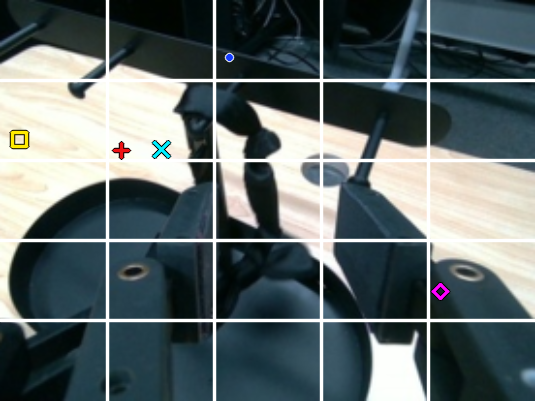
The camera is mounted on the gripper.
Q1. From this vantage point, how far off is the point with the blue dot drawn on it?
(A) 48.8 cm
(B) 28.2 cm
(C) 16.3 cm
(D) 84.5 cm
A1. C

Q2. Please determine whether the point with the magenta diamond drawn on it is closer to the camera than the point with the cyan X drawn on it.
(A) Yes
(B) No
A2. A

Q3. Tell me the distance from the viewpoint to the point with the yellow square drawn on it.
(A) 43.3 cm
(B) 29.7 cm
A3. A

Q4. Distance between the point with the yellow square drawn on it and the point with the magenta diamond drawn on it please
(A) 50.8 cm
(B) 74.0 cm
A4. A

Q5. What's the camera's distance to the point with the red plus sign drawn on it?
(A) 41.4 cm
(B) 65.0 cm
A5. A

